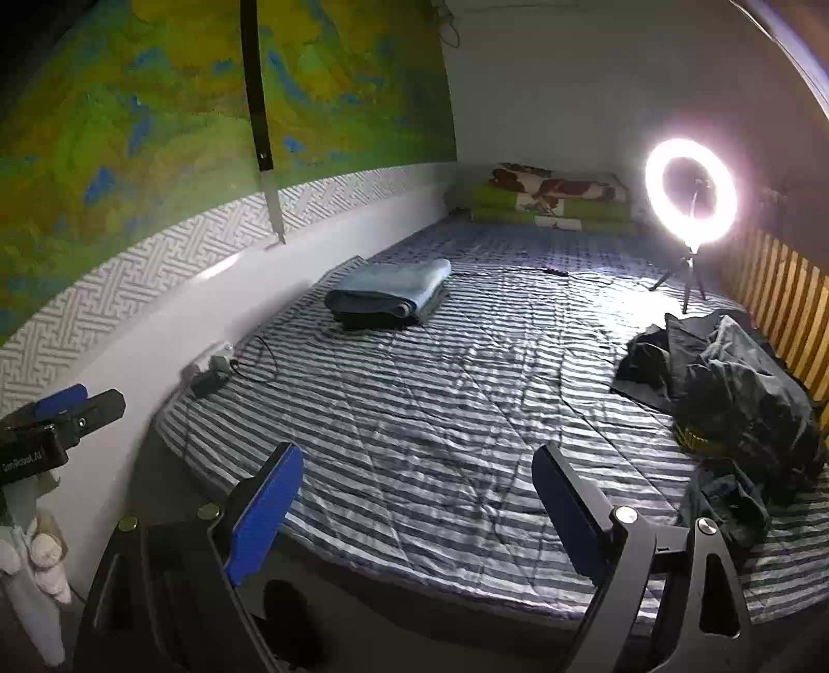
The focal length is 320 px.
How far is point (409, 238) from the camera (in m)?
1.449
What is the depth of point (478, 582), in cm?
27.4
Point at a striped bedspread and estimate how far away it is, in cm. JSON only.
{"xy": [418, 428], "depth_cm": 47.5}
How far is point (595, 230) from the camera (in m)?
1.274
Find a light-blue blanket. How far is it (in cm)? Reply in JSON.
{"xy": [398, 290], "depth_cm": 71.6}
